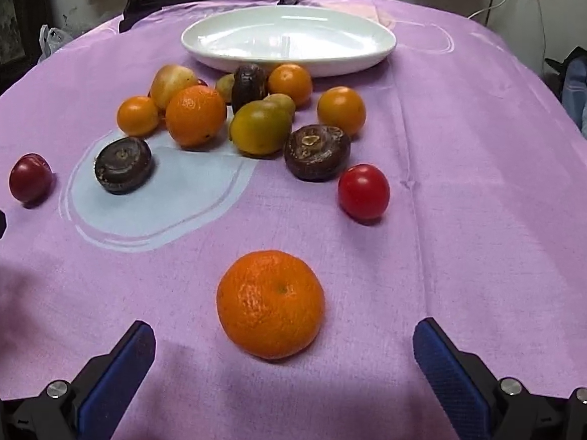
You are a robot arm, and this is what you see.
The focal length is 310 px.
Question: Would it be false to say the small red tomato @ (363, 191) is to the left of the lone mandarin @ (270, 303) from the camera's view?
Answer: yes

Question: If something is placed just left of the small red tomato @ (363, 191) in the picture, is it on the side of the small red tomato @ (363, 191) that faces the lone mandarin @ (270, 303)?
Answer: yes

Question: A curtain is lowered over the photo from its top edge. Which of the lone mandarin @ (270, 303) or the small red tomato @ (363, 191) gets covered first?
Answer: the small red tomato

